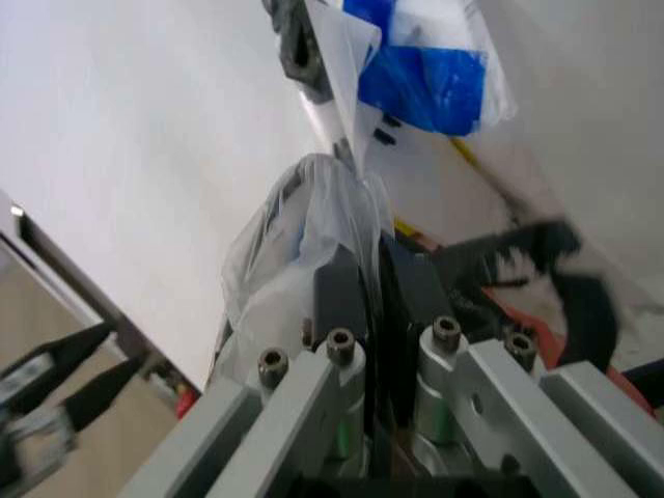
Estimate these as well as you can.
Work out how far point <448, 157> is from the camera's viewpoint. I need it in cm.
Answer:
31.5 centimetres
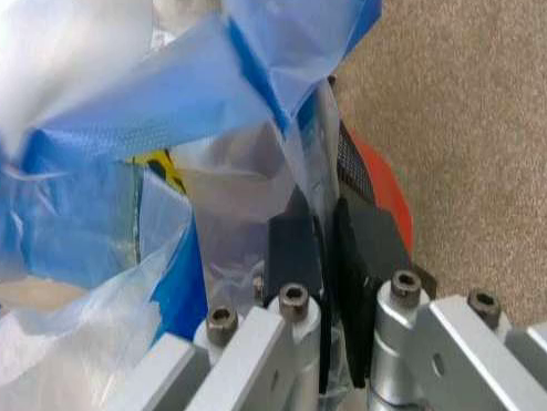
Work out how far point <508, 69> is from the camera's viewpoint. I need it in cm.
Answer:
38.2 centimetres
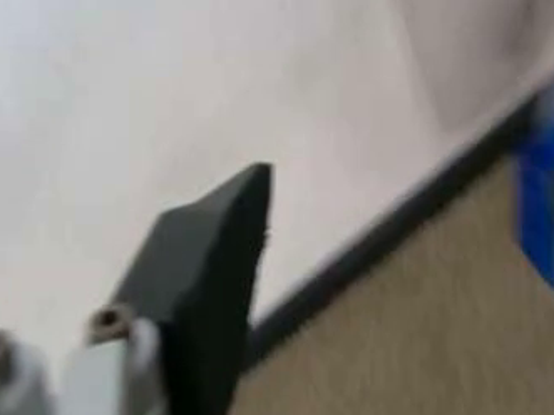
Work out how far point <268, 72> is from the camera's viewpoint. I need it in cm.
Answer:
39.5 centimetres
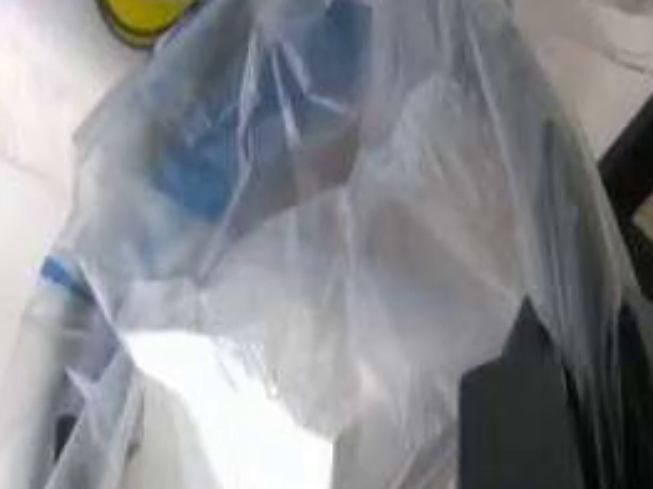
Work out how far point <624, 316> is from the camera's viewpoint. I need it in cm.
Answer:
11.7 centimetres
